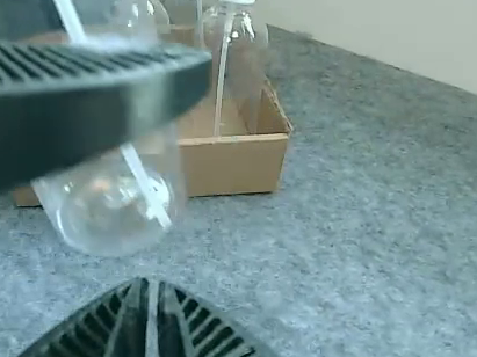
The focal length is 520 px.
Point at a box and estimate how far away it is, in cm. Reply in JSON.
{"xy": [236, 162], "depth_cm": 28.9}
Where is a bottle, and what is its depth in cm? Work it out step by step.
Pixel: (236, 37)
Opposite edges: (203, 24), (265, 24)
Apparent size = 265 - 203 = 62 px
Real size ~ 3.3 cm
Depth = focal length * real size / apparent size = 520 * 3.3 / 62 = 27.7 cm
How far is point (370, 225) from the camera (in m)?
0.30
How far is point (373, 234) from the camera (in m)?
0.29
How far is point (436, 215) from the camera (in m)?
0.31
